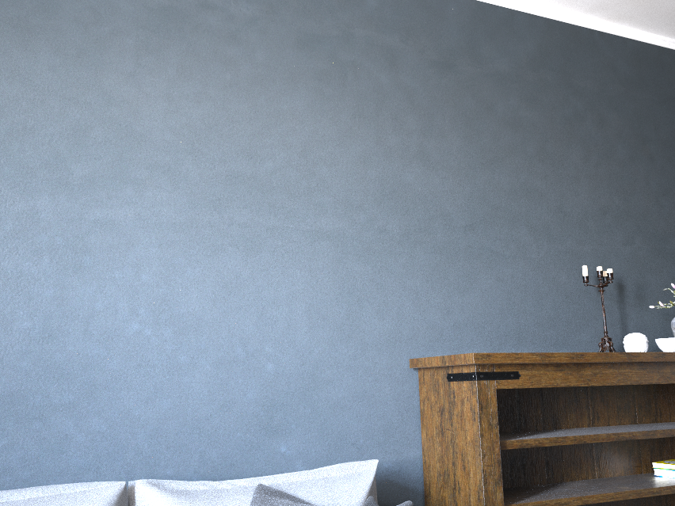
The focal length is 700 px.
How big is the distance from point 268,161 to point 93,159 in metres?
0.68

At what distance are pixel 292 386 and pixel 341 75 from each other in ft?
4.49

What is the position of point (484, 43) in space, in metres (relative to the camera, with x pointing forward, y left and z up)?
(3.50, -0.73, 1.04)

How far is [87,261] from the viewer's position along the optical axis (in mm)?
2493

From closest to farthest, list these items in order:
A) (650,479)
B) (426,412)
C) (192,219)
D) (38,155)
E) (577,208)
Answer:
(38,155), (192,219), (426,412), (650,479), (577,208)

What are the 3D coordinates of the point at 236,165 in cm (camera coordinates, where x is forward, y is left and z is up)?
(281, 40, 35)

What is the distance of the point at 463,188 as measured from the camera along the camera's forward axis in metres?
3.28

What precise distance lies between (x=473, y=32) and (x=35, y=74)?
2051mm

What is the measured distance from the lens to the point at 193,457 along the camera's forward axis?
99.5 inches

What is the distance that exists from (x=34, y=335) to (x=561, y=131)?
8.74 feet

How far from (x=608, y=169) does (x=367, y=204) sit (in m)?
1.48

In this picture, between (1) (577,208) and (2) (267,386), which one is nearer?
(2) (267,386)

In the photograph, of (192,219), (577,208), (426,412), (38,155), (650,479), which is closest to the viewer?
(38,155)

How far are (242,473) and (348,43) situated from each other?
1888 mm

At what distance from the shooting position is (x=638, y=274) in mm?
3668

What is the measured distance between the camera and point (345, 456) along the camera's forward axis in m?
2.78

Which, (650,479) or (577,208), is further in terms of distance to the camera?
(577,208)

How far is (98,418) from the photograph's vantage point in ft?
7.91

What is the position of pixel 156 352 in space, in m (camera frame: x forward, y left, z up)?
(2.54, 0.66, -0.36)

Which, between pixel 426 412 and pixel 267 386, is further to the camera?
pixel 426 412

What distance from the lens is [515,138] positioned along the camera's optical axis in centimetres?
347

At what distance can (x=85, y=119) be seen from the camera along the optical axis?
102 inches

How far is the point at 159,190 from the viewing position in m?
2.66
